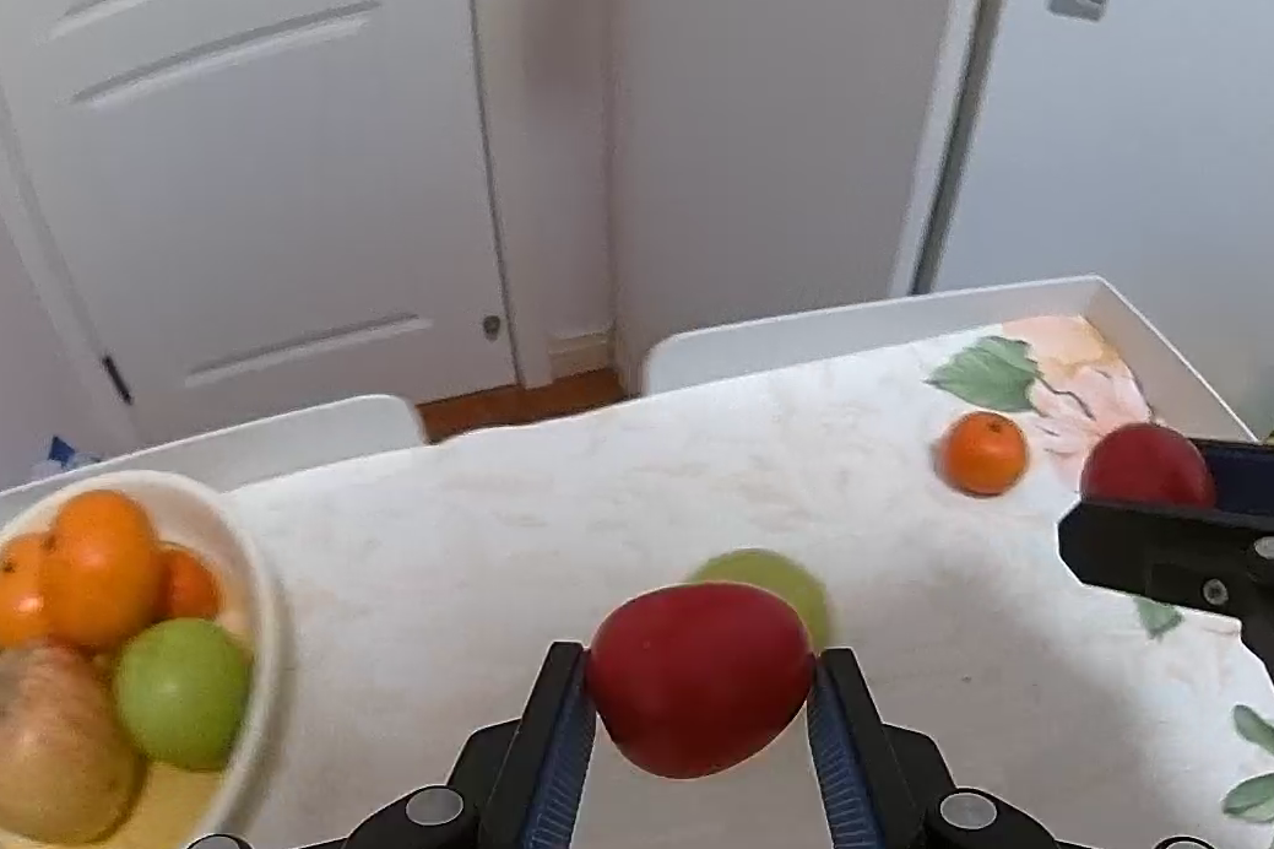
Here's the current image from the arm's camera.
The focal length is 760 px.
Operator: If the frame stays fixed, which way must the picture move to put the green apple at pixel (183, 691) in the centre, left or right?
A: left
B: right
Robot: B
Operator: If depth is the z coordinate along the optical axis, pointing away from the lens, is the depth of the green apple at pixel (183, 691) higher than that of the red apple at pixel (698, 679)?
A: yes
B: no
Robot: A
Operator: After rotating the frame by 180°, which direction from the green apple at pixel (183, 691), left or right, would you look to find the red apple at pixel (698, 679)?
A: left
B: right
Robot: A
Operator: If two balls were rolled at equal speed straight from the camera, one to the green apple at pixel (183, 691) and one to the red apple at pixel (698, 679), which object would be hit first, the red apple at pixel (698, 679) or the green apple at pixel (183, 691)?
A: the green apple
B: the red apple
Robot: B
